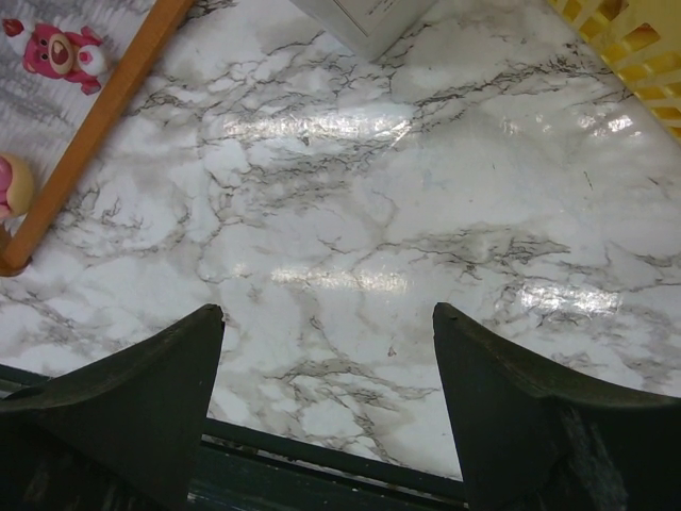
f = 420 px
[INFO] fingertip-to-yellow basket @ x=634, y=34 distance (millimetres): 185
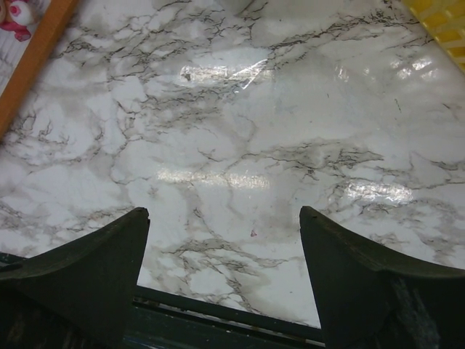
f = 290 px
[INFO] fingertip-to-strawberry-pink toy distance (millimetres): 310
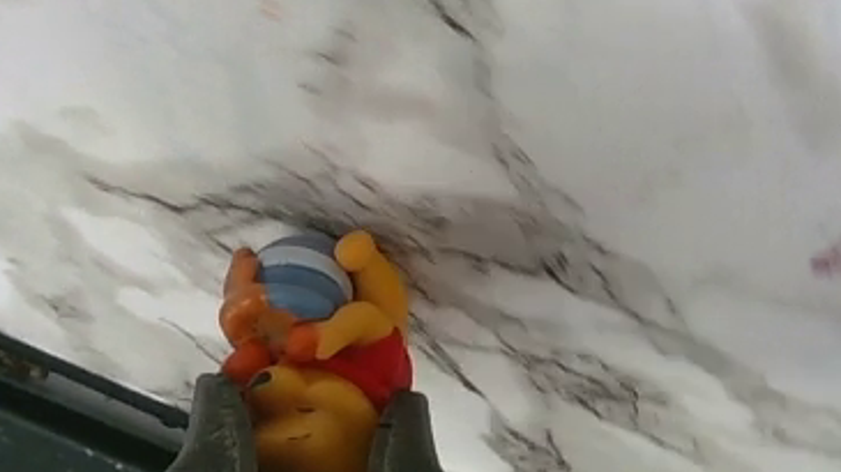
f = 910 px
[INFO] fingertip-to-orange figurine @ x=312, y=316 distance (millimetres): 16
